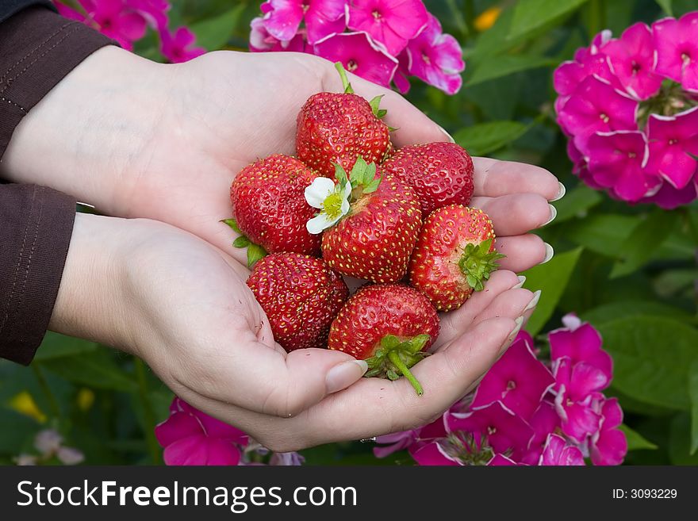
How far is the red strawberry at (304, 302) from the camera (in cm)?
56.6
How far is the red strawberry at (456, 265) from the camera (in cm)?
56.8
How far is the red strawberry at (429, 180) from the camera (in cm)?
58.5
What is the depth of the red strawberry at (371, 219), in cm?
56.3
